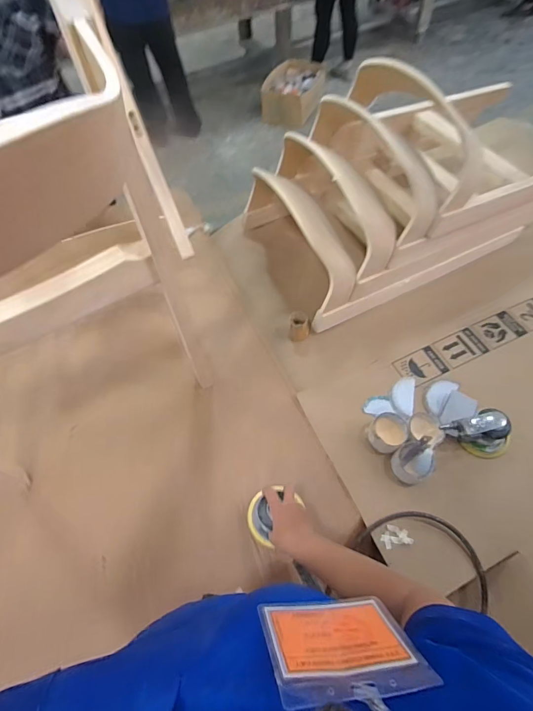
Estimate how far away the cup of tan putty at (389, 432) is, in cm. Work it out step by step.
Opposite edges: (366, 433), (408, 433)
Real span ≈ 9.6 cm
Span in pixels = 408 - 366 = 42 px
Focal length ≈ 380 px
Distance = focal length · real span / span in pixels = 380 · 9.6 / 42 = 86.9 cm
